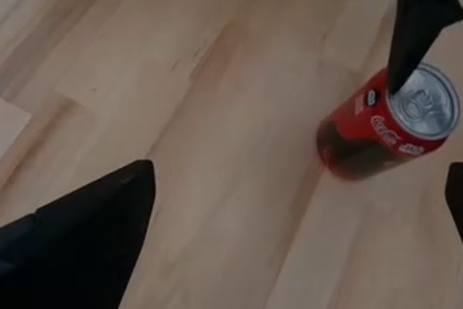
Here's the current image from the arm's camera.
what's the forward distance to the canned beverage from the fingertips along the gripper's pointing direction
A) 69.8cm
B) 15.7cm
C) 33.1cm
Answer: B
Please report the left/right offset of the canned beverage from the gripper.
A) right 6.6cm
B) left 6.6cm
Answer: A
